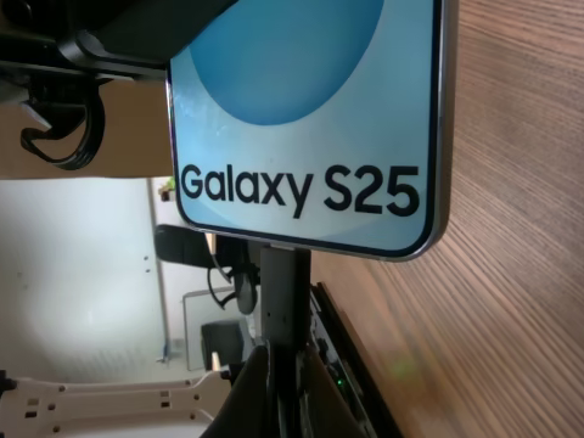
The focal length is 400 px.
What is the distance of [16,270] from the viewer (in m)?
2.738

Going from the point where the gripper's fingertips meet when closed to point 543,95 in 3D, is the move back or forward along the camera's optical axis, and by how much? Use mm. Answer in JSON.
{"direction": "forward", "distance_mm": 124}

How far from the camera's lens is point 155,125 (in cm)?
76.6

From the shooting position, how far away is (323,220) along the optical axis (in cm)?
8.0

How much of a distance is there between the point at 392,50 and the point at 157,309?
3346 millimetres

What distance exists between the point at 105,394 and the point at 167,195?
213.3cm

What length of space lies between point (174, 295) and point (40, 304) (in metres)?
0.968

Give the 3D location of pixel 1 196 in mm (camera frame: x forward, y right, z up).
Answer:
(2488, -1869, 146)

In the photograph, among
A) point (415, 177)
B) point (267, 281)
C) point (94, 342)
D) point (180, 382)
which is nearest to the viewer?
point (415, 177)

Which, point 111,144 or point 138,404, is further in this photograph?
point 111,144

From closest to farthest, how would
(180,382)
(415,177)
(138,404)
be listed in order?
(415,177)
(138,404)
(180,382)

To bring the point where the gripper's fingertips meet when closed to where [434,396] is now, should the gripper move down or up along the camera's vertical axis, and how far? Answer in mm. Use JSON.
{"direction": "down", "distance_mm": 118}

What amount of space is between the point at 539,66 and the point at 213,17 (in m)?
0.209

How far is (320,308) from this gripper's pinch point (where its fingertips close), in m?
0.441

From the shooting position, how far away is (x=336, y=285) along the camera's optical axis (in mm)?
511

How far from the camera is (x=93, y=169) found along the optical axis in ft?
2.594

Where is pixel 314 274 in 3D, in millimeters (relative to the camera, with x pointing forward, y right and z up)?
(577, 33, -81)

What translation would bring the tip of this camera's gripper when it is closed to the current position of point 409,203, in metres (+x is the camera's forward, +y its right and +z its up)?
(-0.025, 0.022, 0.037)

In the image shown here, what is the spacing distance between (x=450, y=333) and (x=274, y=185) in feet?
0.917

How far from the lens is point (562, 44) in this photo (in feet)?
0.675

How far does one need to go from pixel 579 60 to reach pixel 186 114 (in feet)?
0.676

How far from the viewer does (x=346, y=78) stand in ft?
0.236

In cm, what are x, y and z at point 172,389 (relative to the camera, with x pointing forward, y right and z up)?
(36.8, -11.3, -16.1)

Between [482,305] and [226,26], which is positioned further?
[482,305]

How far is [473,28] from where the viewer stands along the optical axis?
258 mm

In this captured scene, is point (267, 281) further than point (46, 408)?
No

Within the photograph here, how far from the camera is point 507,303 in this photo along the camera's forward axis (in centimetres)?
25.8
